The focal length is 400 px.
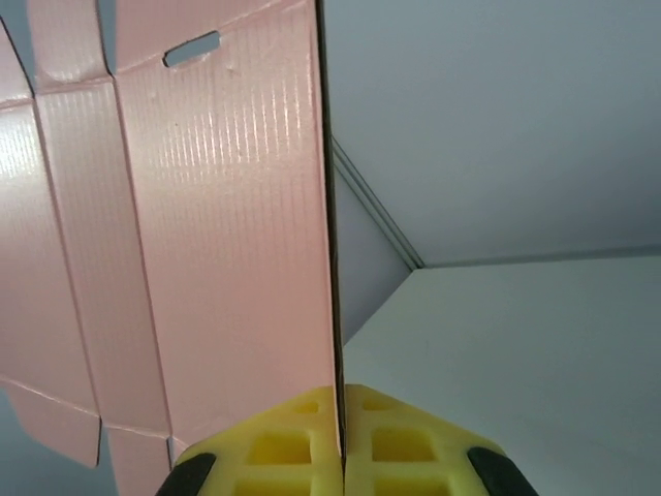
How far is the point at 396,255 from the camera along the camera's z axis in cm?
94.1

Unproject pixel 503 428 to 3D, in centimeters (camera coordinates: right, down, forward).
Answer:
(18.5, 19.5, 43.3)

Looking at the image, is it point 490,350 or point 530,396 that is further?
point 490,350

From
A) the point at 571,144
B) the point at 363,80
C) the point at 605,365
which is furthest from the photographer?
the point at 363,80

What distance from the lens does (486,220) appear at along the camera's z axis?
691mm

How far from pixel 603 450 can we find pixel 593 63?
0.39m

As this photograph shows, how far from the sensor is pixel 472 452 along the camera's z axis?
0.206 feet

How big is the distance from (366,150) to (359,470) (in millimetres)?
776

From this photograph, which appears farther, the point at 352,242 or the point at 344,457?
the point at 352,242

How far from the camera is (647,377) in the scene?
14.94 inches

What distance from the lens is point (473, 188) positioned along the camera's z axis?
2.178 feet

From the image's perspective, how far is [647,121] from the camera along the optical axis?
1.411 ft

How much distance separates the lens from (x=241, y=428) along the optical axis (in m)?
0.07

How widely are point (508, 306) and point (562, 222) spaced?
0.14 m

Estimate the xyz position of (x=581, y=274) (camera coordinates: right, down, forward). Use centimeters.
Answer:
(34.6, 3.7, 55.6)

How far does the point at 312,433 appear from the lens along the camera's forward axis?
71 millimetres

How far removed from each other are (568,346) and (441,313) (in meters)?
0.26

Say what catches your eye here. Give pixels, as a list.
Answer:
- ribbed pink sheet (207, 237)
